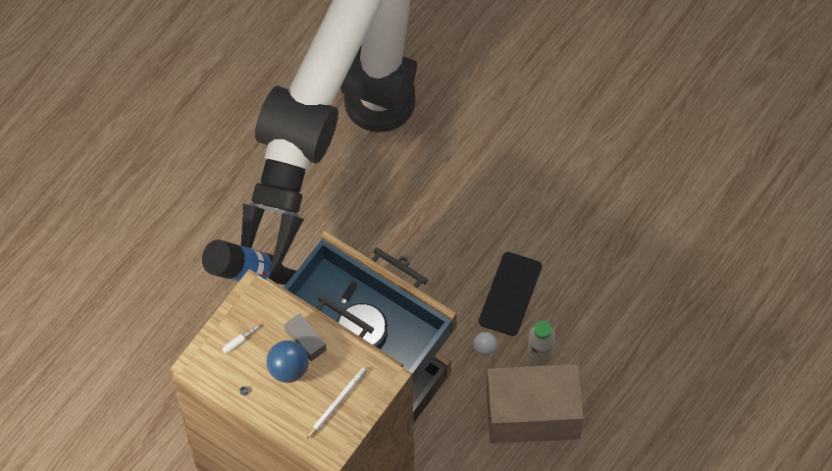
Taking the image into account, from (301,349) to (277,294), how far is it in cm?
13.8

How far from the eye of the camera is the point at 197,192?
14.335 feet

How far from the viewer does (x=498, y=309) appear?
13.955 feet

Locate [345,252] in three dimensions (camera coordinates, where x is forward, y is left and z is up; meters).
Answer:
(3.940, 0.117, -0.029)

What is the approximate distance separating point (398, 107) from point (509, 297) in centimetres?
41.4

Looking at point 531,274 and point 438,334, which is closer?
point 438,334

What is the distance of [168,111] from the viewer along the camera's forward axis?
14.581 feet

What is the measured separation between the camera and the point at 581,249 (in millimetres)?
4313

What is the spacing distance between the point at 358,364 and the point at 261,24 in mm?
1022

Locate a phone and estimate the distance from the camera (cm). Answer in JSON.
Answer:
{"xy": [510, 293], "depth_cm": 426.7}

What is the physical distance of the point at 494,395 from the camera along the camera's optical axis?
408.3 centimetres

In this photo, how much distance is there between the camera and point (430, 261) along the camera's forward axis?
430.5 centimetres

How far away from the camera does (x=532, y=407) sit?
407.3 centimetres

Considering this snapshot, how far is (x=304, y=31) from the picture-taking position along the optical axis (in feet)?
14.823

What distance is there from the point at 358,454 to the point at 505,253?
71.9 cm

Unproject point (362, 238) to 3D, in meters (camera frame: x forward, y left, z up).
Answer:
(4.326, 0.098, -0.006)

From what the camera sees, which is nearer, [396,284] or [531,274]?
[396,284]
